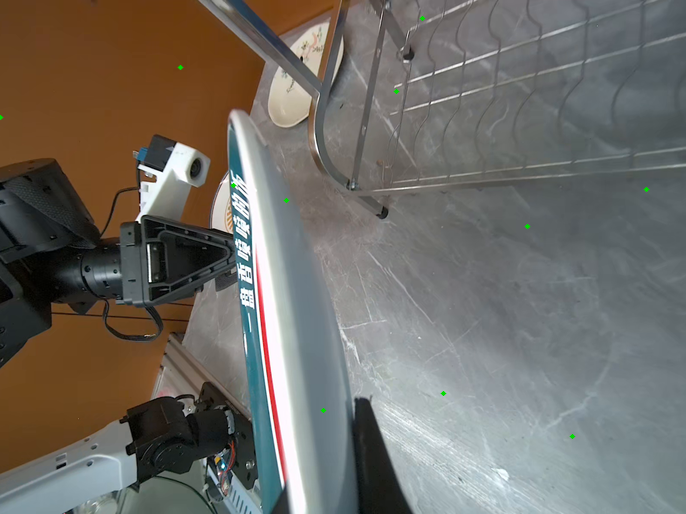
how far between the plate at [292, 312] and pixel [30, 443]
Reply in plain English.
Around 83.0 centimetres.
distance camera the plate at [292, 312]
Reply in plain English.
Maybe 7.0 centimetres.
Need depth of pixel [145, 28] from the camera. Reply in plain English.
The depth is 56.7 centimetres.
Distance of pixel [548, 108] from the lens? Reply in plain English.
That's 29.4 centimetres.
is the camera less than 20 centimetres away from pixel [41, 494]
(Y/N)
N
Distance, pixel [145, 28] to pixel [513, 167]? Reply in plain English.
Straight line: 72.2 centimetres.
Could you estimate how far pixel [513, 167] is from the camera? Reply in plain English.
It's 30.3 centimetres away.
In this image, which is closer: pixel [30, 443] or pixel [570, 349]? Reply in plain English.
Going with pixel [570, 349].
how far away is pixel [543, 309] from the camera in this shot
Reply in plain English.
Depth: 26.5 centimetres.
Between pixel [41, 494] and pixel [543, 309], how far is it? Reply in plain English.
It's about 54.3 centimetres.
